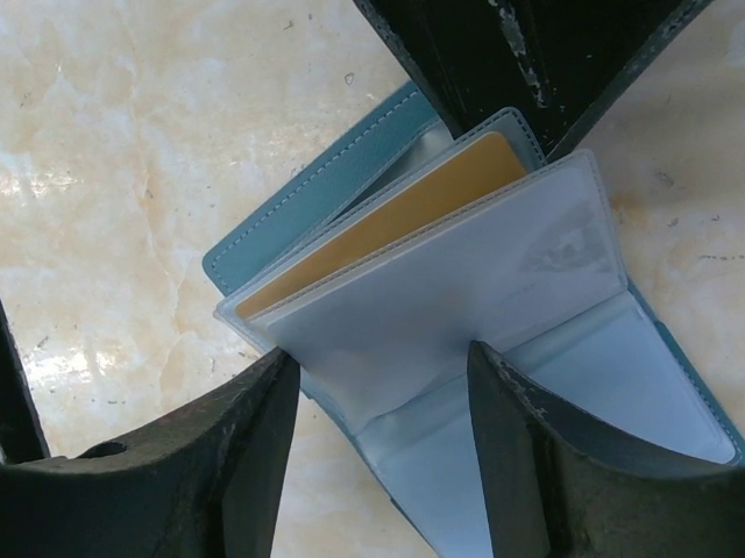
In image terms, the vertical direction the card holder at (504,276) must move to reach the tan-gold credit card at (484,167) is up.
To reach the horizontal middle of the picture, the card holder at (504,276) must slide left.
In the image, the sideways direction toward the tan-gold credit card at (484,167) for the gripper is right.
